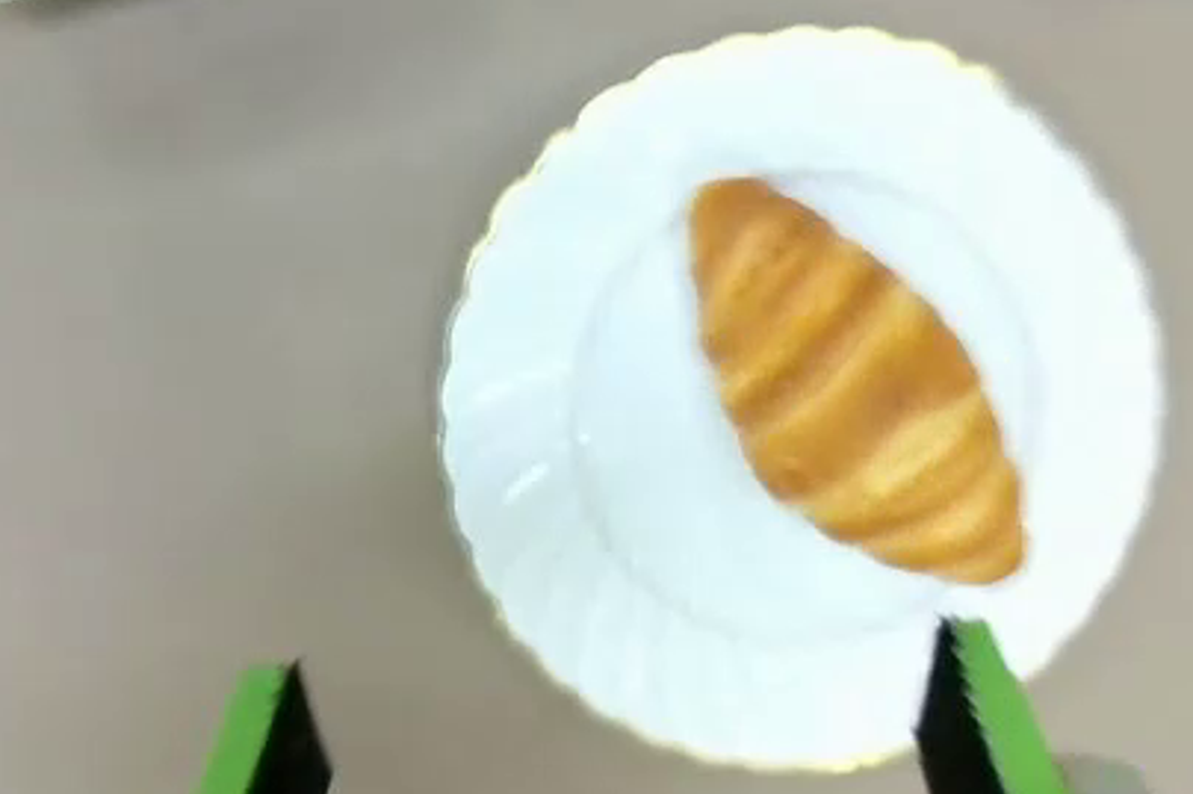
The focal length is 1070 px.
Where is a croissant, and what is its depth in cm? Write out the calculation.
Location: (857, 405)
Edge pixels: (740, 434), (952, 337)
Span in pixels = √((952 − 740)² + (434 − 337)²) = 233 px
Physical span ≈ 6.6 cm
Depth = focal length × physical span / span in pixels = 1070 × 6.6 / 233 = 30.3 cm
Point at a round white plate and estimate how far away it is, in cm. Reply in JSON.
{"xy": [739, 636], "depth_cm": 32.9}
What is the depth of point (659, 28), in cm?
30.7
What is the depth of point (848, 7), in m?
0.304
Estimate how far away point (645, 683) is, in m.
0.328
